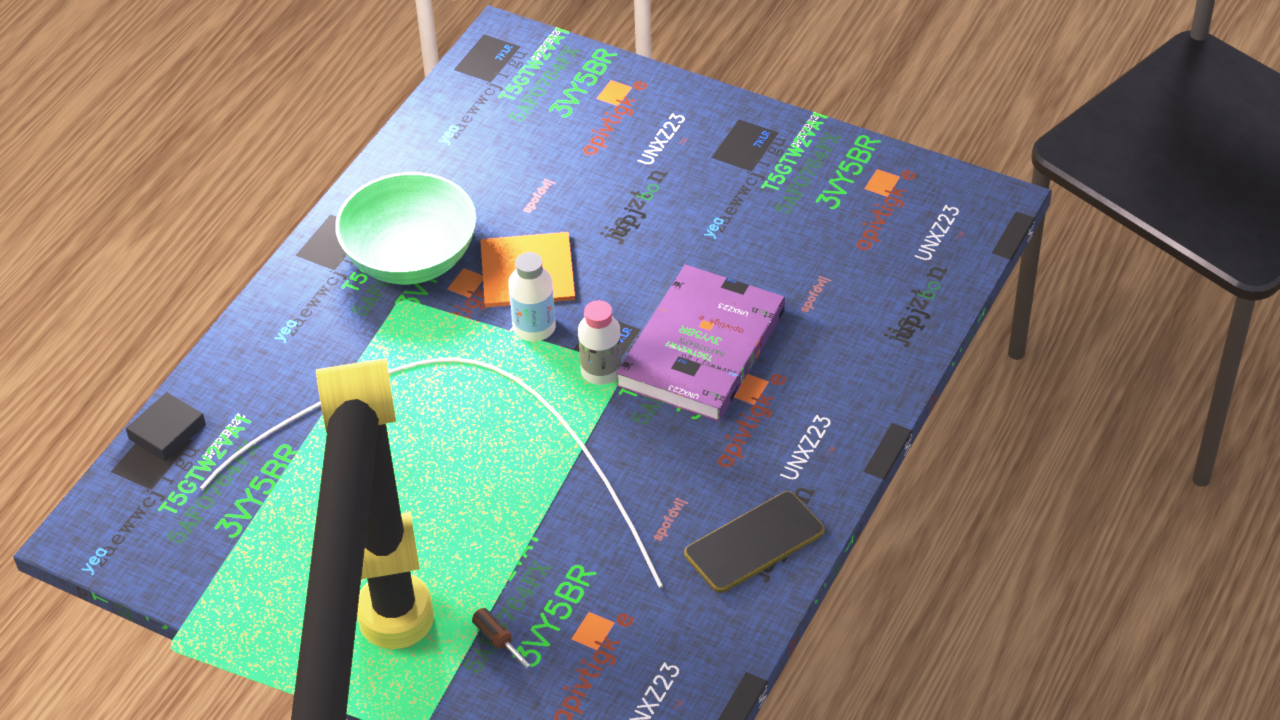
Question: Camera distance of the box located at (165, 426) in cm? Leave out the unit.
Answer: 257

Question: As seen in the photo, which lies farther from the camera: the surface at (881, 526) or the tile located at (504, 265)?
Answer: surface at (881, 526)

Question: I'd like the distance from the camera to the surface at (1015, 313). (Unit: cm) Leave out the unit.
Answer: 382

Question: Which of these two is further from the camera: the surface at (54, 426), the bottle located at (532, 299)?
Answer: surface at (54, 426)

Question: If you measured straight from the bottle located at (532, 299) to the tile located at (504, 265) with a ruler, what would you get in cm? Leave out the unit.
Answer: 14

Question: Looking at this photo, what's the depth of the surface at (539, 659) in cm? Leave out the unit.
Answer: 238

Question: how far away is the phone located at (754, 542) from the camera in this shot
(Unit: cm) Leave out the unit.
Answer: 246

Question: Measure how far the surface at (539, 659) and the phone located at (754, 542) are from each other. (Unit: cm) Leave out the unit.
Answer: 26

